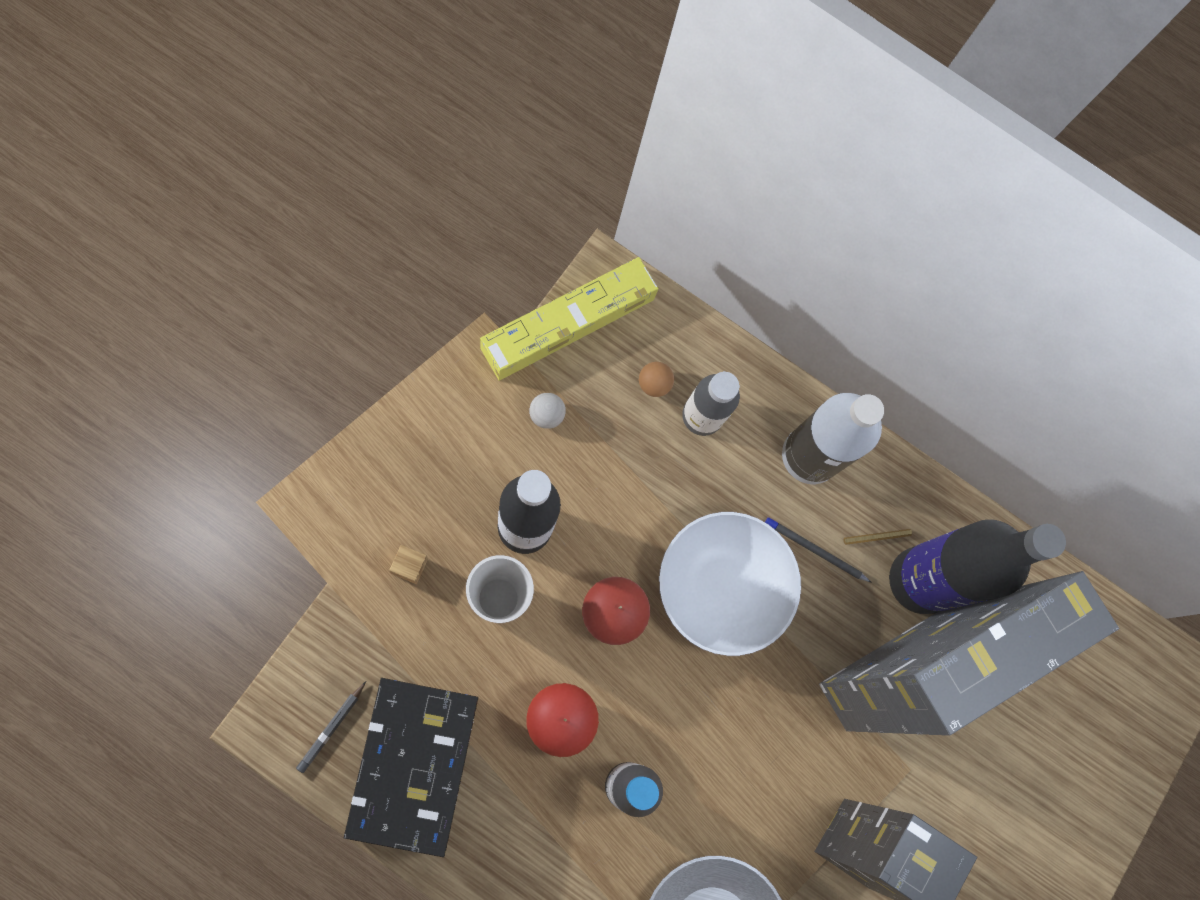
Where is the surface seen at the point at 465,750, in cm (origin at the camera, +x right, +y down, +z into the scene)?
(-13.3, 29.7, 114.7)

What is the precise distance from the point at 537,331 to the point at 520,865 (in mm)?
564

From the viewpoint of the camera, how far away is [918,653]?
1.081 m

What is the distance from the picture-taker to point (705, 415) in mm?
1238

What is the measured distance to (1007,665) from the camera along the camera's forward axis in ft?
3.259

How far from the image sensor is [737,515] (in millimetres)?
1252

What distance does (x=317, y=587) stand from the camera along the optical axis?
6.913 feet

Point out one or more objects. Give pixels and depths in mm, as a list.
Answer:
- bottle (970,565): 1101 mm
- box (411,768): 1138 mm

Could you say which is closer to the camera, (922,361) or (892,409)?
(922,361)

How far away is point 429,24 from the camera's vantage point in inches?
93.76

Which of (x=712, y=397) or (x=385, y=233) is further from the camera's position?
(x=385, y=233)

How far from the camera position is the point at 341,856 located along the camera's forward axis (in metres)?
2.010

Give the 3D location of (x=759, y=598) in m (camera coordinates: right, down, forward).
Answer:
(0.175, 0.163, 1.273)

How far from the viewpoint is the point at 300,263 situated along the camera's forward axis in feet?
7.351

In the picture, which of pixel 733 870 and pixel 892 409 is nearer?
pixel 733 870

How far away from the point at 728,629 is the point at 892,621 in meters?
0.187

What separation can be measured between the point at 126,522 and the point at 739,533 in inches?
51.35

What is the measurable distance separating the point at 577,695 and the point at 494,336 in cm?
39.7
